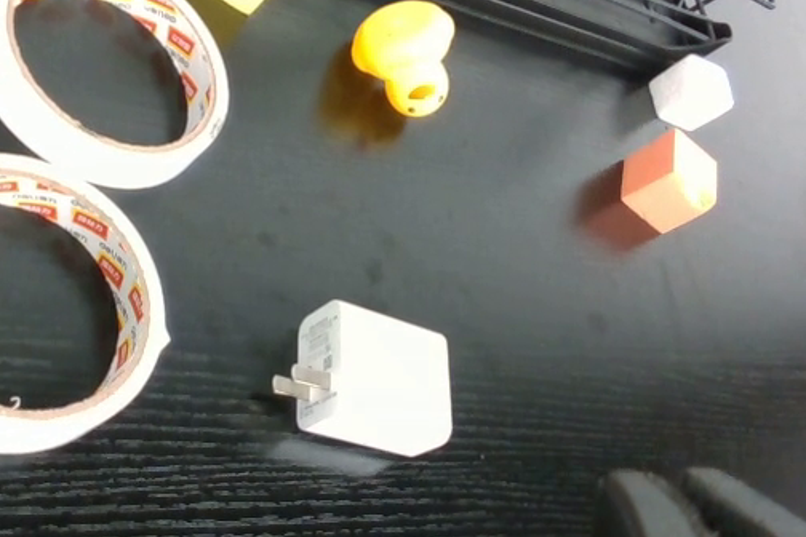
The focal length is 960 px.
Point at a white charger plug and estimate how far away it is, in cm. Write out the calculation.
Pixel: (373, 379)
Opposite edges: (298, 359), (452, 403)
Apparent size = sqrt((452 - 298)^2 + (403 - 359)^2) = 160 px
True size ≈ 6.2 cm
Depth = focal length * true size / apparent size = 960 * 6.2 / 160 = 37.2 cm
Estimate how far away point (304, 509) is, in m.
0.353
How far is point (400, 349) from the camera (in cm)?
36.7
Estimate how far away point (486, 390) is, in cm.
43.4
